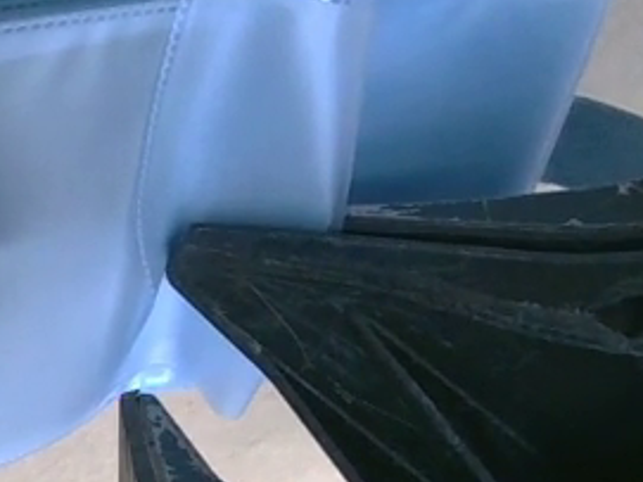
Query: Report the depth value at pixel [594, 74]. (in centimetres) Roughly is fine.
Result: about 25cm
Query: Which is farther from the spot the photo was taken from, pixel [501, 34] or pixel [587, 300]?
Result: pixel [501, 34]
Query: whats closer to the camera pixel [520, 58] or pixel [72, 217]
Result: pixel [72, 217]
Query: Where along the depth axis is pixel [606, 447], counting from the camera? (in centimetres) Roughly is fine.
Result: about 16cm
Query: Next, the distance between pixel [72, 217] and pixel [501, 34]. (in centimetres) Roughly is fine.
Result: about 9cm
